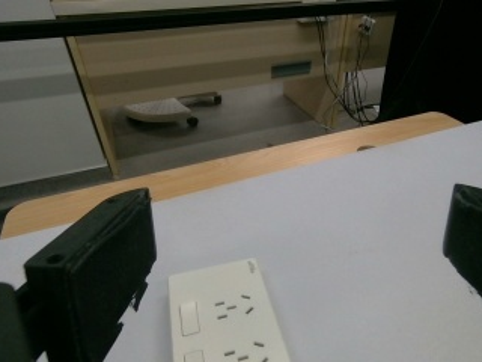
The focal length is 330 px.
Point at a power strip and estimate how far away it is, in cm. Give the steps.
Position in the image: (226, 331)
Endpoints: (170, 315), (272, 310)
Span in pixels = sqrt((272 - 170)^2 + (315 - 310)^2) = 102 px
Real span ≈ 8.6 cm
Depth = focal length * real span / span in pixels = 330 * 8.6 / 102 = 27.8 cm
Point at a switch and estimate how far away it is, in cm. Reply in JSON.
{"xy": [190, 328], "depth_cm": 26.4}
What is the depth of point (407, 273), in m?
0.34
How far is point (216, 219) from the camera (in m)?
0.40
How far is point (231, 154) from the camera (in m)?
1.67
